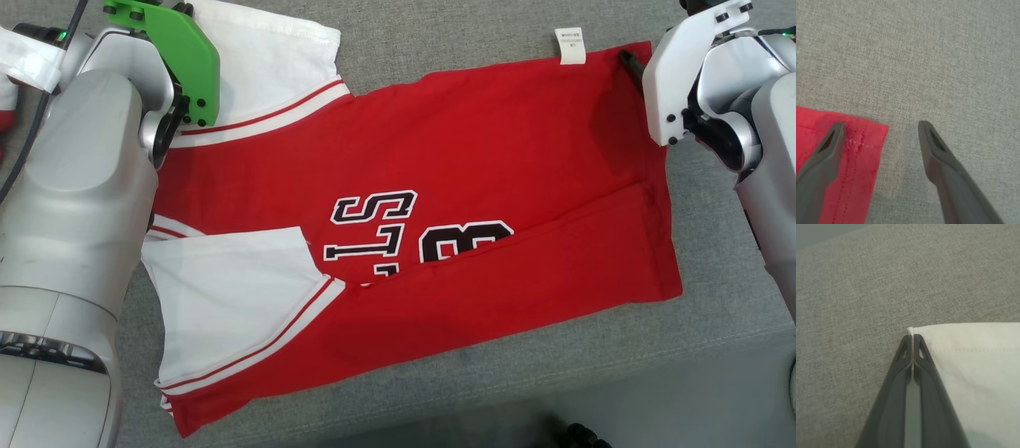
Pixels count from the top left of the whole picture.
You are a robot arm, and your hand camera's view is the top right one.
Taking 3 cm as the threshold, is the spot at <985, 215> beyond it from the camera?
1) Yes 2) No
1)
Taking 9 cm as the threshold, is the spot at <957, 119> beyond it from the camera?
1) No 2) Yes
2)
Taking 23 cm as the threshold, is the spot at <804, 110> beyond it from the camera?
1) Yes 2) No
2)
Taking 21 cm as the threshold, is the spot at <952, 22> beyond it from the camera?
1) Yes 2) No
2)
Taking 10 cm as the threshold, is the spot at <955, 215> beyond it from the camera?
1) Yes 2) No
2)
